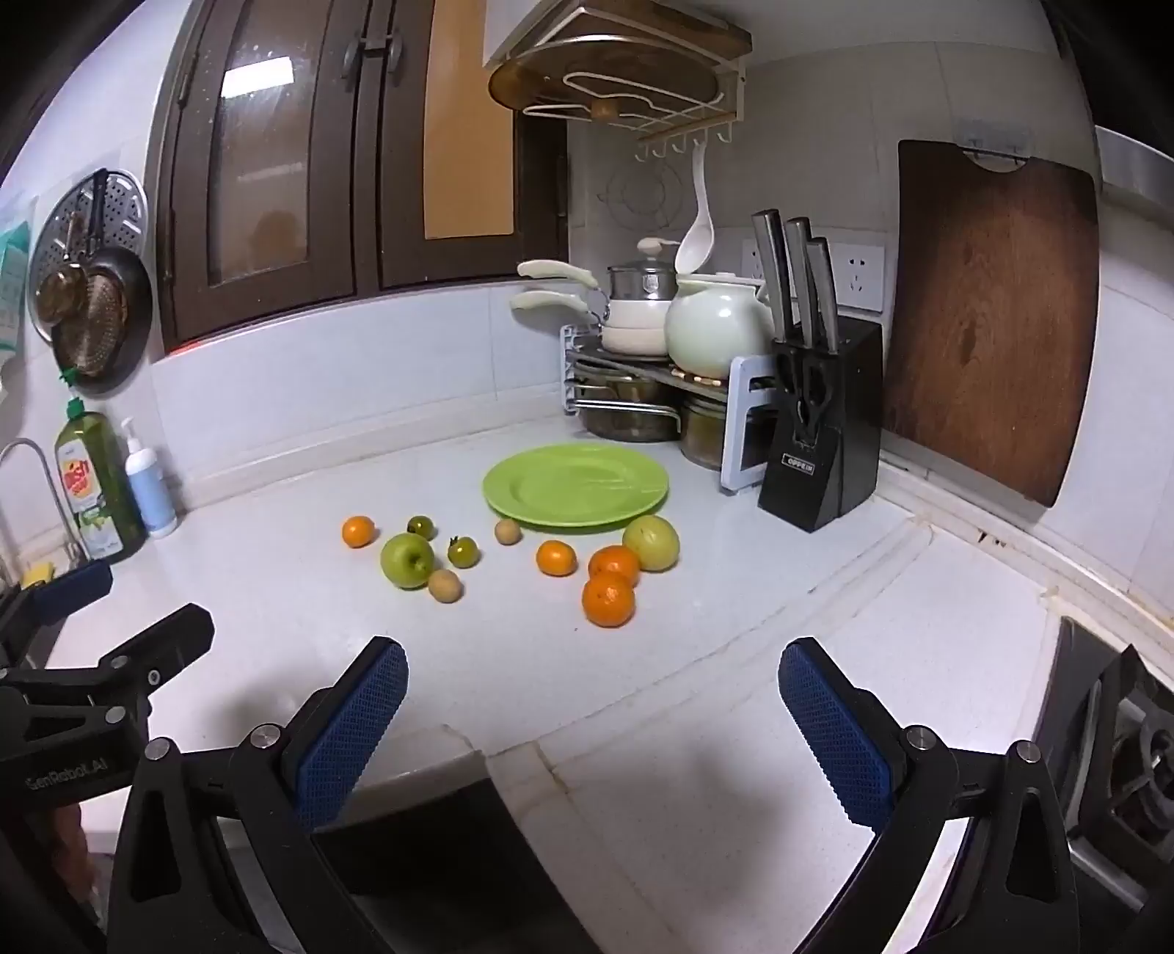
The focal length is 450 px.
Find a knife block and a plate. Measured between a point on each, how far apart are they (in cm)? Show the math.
Knife block: at (821, 472), depth ≈ 43.5 cm
Plate: at (560, 485), depth ≈ 55.9 cm
Offset in the image plane ≈ 28.2 cm
Depth offset = 55.9 - 43.5 = 12.4 cm
Distance = sqrt(offset in the image plane^2 + depth offset^2) = sqrt(28.2^2 + 12.4^2) = 30.8 cm
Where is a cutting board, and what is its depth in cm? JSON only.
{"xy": [963, 352], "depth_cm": 36.4}
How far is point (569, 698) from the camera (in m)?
0.284
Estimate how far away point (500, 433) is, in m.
0.748
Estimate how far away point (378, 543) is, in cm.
45.3
